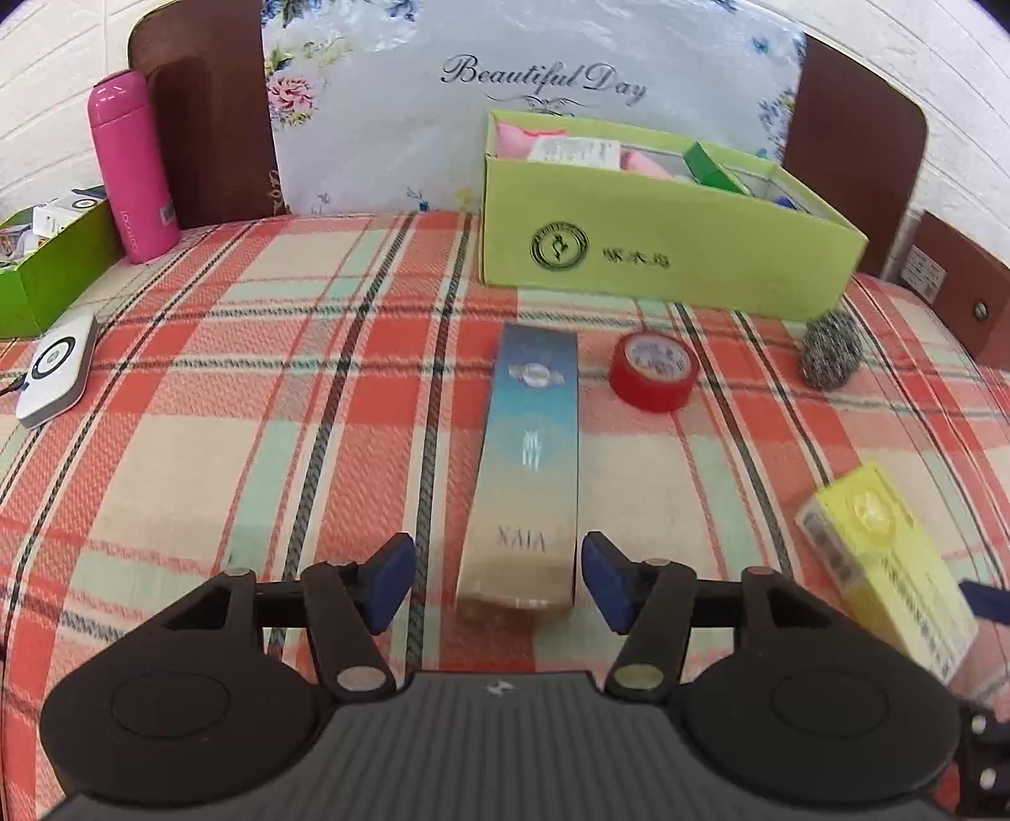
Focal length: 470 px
**Which direction would be a mistaken instruction for sliding from the red tape roll over to the pink bottle @ (133, 168) in this image, right or left?**
right

**If a robot mixed up left and right and fetched what it thought was the right one of the steel scourer and the red tape roll in this image, which would it bring, the steel scourer or the red tape roll?**
the red tape roll

**From the camera, which is not to the right of the other, the steel scourer or the pink bottle @ (133, 168)?**
the pink bottle

